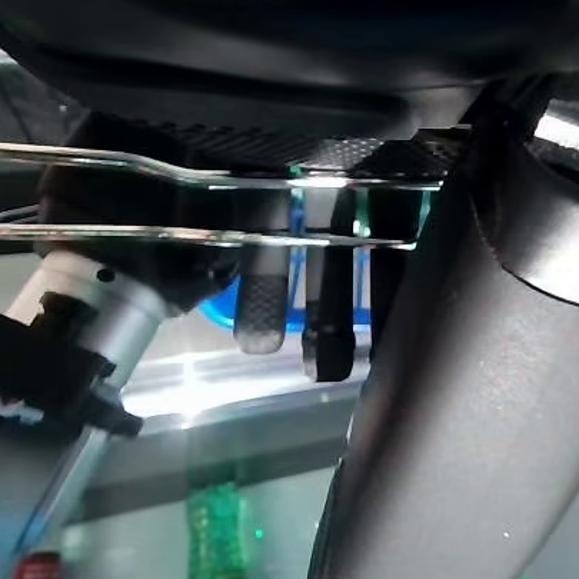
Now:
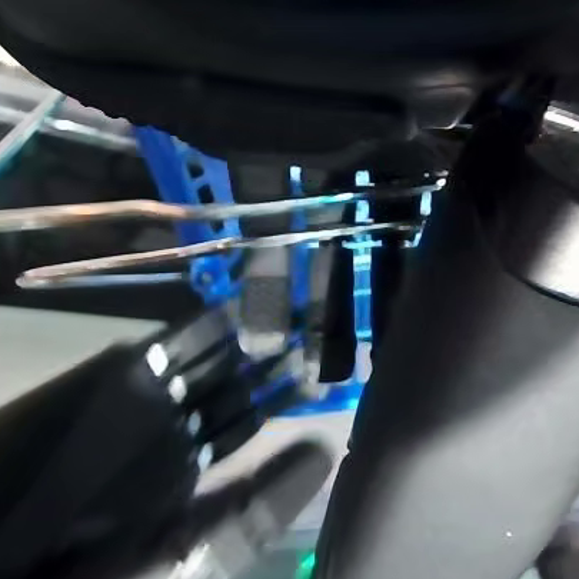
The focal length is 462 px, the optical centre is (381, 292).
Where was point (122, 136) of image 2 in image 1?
hidden
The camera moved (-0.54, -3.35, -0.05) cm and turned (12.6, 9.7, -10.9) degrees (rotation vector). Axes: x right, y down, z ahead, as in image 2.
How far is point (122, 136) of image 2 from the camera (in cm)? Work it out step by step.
Match in image 1: hidden, so can't triangulate
Estimated depth ≈ 55.9 cm
